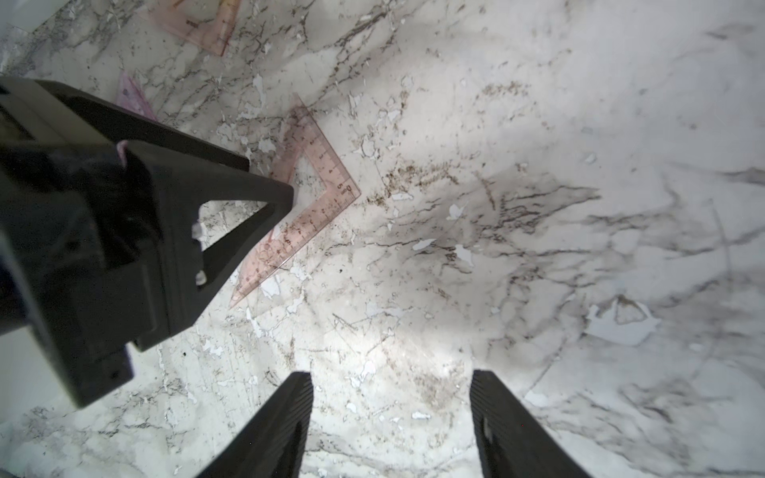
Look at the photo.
(1) How far are the gripper fingertips from the red ruler @ (304, 140) in centimeters? A rough figure will do.
Solution: 13 cm
